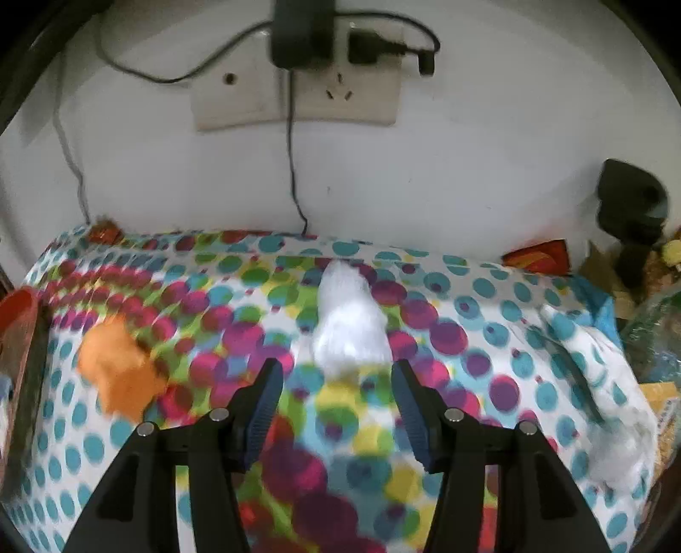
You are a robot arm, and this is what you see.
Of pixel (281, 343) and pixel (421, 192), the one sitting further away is pixel (421, 192).
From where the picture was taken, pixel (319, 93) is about 13.7 centimetres away.
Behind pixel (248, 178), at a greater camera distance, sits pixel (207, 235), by 4.6 centimetres.
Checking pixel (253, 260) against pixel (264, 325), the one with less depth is pixel (264, 325).
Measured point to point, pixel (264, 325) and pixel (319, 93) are 16.3 centimetres apart.
